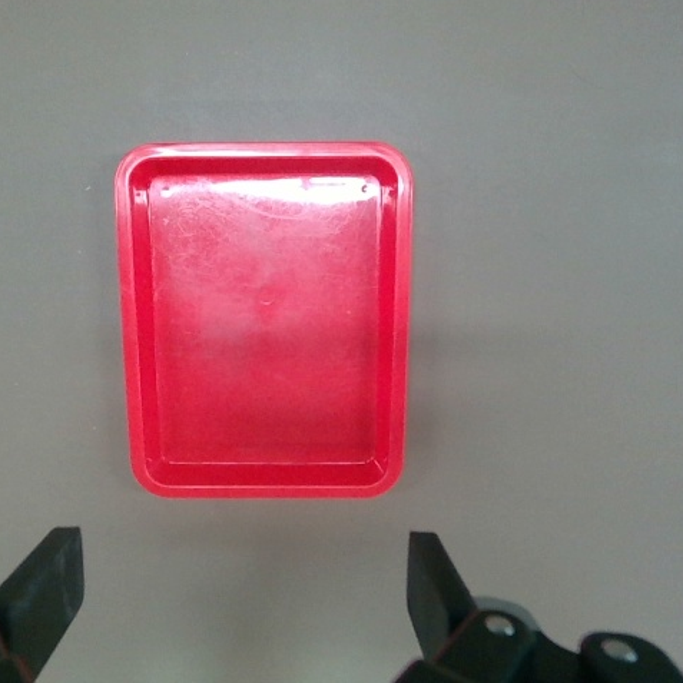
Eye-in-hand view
Q1. As the gripper's camera sees it, which way, up or down, to aim at the tray @ <262, 320>? Return JSON.
A1. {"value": "up"}

Q2. What forward distance along the tool axis separates the fingertips from the tray @ <262, 320> (millimeters)? Return JSON.
A2. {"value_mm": 383}

